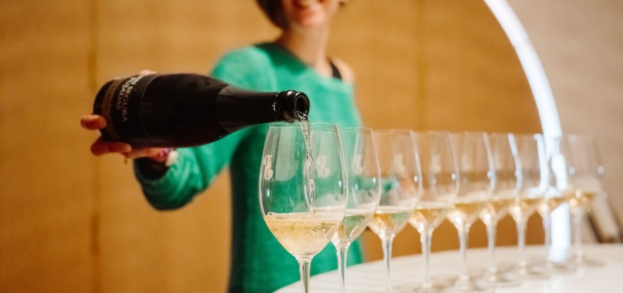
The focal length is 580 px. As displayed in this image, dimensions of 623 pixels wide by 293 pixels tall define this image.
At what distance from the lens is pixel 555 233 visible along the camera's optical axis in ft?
12.6

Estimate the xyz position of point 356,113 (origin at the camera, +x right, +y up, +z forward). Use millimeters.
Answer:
(160, 117, 2076)

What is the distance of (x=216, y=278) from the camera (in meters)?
2.34

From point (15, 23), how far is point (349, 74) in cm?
126

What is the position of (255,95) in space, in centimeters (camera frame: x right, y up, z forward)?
(-9, 8, 88)

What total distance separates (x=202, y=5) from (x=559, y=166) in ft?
4.79

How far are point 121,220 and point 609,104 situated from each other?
3.15 m

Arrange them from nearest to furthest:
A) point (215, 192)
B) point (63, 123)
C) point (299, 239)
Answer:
1. point (299, 239)
2. point (63, 123)
3. point (215, 192)

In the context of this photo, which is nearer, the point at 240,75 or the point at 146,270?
the point at 240,75

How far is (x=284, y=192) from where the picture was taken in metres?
0.68

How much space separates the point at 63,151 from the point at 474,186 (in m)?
1.37

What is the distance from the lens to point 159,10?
2.10m

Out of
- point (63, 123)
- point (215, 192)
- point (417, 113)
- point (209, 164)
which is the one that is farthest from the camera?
point (417, 113)

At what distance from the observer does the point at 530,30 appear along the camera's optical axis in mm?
3752

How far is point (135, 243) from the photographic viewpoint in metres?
2.09

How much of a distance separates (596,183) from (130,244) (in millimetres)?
1514

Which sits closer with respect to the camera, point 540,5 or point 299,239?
point 299,239

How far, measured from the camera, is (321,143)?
0.71 meters

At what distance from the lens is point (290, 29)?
214cm

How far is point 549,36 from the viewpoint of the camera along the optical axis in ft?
12.4

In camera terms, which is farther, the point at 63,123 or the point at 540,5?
the point at 540,5

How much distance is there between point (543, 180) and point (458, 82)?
7.77ft

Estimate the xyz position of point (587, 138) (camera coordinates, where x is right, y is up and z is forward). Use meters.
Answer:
(0.63, 0.02, 1.33)
